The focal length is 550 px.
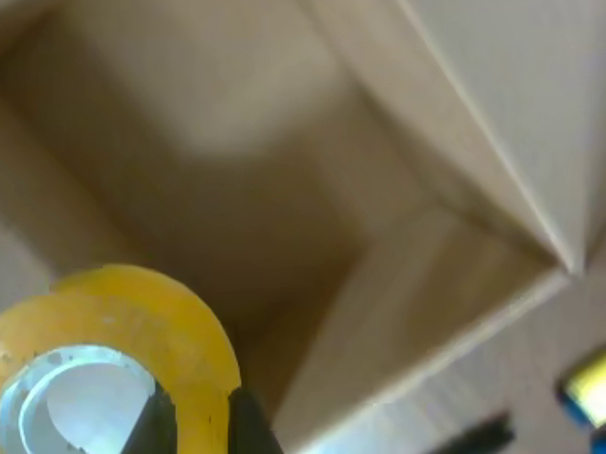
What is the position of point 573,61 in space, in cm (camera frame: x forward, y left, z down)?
(20.2, -9.0, -5.6)

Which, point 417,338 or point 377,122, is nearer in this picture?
point 417,338

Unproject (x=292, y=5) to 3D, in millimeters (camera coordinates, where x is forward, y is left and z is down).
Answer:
(248, 5, -100)

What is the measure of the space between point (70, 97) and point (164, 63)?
4.7cm

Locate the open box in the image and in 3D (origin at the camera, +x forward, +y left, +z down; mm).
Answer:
(228, 137), at (260, 36, -43)

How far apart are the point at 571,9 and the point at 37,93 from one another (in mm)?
216

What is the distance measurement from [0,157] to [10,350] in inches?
5.03

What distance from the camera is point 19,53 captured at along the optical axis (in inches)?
9.04

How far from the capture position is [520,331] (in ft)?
1.054

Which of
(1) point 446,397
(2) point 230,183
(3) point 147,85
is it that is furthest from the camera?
(1) point 446,397

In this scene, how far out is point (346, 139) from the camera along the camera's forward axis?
271 mm

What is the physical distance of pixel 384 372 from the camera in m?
0.205

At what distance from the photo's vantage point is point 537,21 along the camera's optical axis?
0.632 ft

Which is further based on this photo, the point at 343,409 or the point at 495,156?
the point at 343,409

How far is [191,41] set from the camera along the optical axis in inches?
9.61

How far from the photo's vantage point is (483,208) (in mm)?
228

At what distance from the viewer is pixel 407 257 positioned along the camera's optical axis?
263mm

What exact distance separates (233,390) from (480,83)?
0.126m
